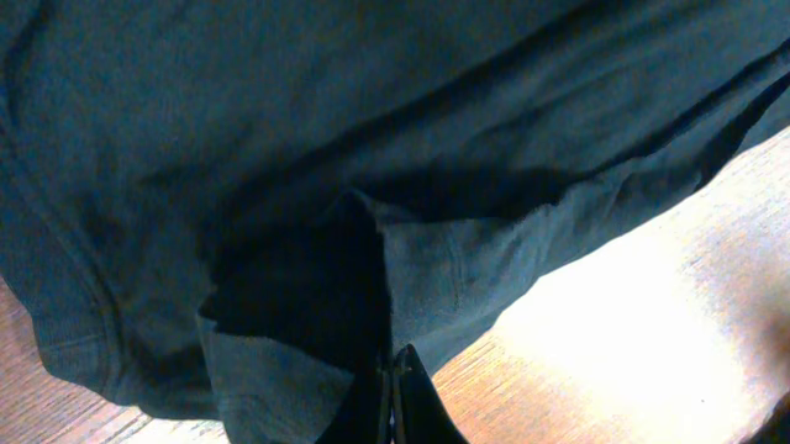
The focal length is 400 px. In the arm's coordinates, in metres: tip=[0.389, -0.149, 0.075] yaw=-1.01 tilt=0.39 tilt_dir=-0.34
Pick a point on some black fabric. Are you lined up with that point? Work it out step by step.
Black fabric: at (309, 173)
Where the gripper would land: (338, 267)
Gap right in the picture ≈ -0.010 m
Gap up in the picture ≈ 0.037 m
Picture right, in the arm's axes = (cos(yaw), sin(yaw)) = (cos(-1.01), sin(-1.01)) = (0.532, -0.847)
Picture up, in the arm's axes = (-sin(yaw), cos(yaw)) = (0.847, 0.532)
Move = gap right × picture right + gap up × picture up = -0.010 × (0.532, -0.847) + 0.037 × (0.847, 0.532) = (0.026, 0.028) m
New position = tip + move = (0.389, -0.149) + (0.026, 0.028) = (0.415, -0.121) m
Length of the move = √(0.026² + 0.028²) = 0.038 m
Lined up (within 0.02 m)? 0.038 ≥ 0.02, so no
